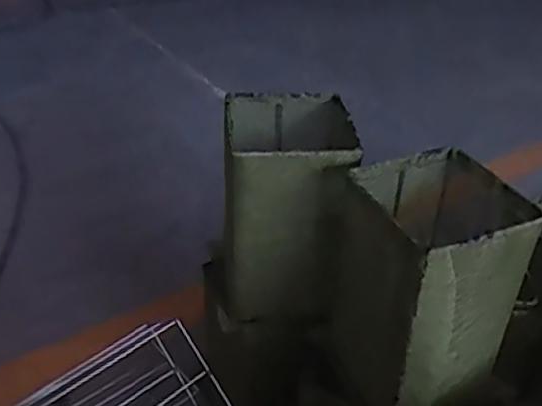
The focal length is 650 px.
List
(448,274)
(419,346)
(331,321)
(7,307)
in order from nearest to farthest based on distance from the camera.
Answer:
(448,274), (419,346), (331,321), (7,307)

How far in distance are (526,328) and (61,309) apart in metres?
0.882

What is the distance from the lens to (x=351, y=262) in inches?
28.76

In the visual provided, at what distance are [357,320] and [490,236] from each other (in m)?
0.229

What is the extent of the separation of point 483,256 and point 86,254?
2.938ft

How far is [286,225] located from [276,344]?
16.5cm

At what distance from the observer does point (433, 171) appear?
70.9 centimetres

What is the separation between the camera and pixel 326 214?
71.8 centimetres

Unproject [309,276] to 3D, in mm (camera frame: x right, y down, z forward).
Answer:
(46, 88, 777)

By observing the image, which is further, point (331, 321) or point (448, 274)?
point (331, 321)

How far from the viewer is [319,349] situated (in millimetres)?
790

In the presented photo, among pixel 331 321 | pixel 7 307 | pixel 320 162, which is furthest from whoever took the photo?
pixel 7 307

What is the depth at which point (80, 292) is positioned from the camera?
130.6cm

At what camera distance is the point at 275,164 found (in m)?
0.696

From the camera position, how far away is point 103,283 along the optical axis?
1323 mm

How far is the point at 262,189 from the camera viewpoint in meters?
0.723

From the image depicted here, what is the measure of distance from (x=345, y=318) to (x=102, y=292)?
70.9cm

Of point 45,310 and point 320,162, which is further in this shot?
point 45,310

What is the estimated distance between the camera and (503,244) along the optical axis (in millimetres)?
591

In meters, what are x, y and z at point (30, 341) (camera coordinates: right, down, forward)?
(-0.481, 0.278, 1.292)

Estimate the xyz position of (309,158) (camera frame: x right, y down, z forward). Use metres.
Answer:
(0.042, -0.048, 0.704)

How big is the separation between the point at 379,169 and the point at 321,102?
168mm

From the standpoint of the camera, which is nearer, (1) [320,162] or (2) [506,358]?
(1) [320,162]
